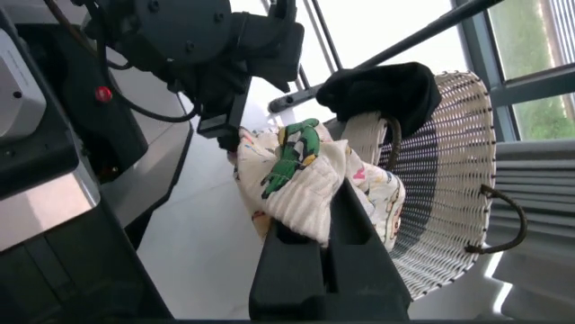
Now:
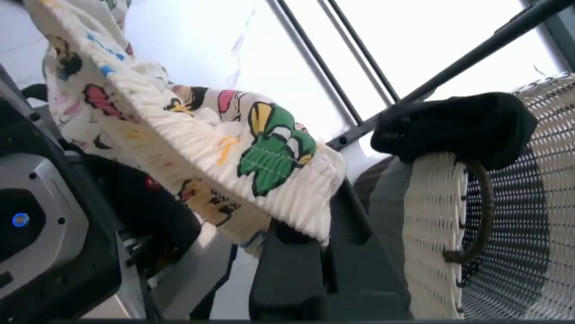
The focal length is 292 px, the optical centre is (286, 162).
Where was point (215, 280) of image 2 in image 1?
[153, 200]
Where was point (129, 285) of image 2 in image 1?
[85, 169]
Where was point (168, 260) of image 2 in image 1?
[104, 179]
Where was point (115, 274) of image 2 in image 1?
[70, 156]
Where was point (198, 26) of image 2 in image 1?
out of view
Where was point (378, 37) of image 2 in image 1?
[337, 13]
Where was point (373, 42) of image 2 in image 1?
[331, 16]
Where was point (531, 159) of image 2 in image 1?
[433, 138]
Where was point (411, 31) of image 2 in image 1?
[366, 15]
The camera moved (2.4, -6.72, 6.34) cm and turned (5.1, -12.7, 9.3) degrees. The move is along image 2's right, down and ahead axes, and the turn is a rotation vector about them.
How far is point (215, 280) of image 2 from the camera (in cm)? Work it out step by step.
Match in image 1: (153, 200)
Lens distortion: small
Without the rotation = (153, 200) rotated by (-5.1, 12.7, -9.3) degrees = (233, 238)
Shift in y = 238 - 280 = -42 px
Pixels from centre = 238 - 162 = 76 px
Depth = (focal length * move down - pixels from centre * move ahead) / shift = (292 * (-6.72) - 76 * 6.34) / (-42) = (-1962.24 - 481.84) / (-42) = -2444.08 / (-42) = 58.2 cm
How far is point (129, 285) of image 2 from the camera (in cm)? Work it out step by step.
Match in image 1: (85, 169)
Lens distortion: small
Without the rotation = (85, 169) rotated by (-5.1, 12.7, -9.3) degrees = (173, 217)
Shift in y = 217 - 285 = -68 px
Pixels from centre = 217 - 162 = 55 px
Depth = (focal length * move down - pixels from centre * move ahead) / shift = (292 * (-6.72) - 55 * 6.34) / (-68) = (-1962.24 - 348.7) / (-68) = -2310.94 / (-68) = 34.0 cm
